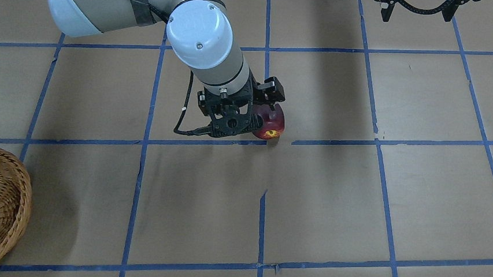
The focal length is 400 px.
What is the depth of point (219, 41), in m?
0.497
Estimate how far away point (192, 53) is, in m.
0.493
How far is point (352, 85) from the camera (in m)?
0.932
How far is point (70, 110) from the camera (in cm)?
86.9
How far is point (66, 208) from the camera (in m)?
0.770
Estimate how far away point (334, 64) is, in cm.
95.8
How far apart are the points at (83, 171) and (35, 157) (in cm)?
10.5
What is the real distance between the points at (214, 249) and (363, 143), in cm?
36.3
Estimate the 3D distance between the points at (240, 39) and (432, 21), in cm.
49.3
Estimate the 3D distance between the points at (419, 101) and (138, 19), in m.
0.631
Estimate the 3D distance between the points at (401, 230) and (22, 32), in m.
0.965
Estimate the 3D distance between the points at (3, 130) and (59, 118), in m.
0.106
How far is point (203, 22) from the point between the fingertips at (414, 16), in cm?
30.3
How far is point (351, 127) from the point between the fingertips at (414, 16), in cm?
35.1
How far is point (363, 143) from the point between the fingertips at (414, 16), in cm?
35.6
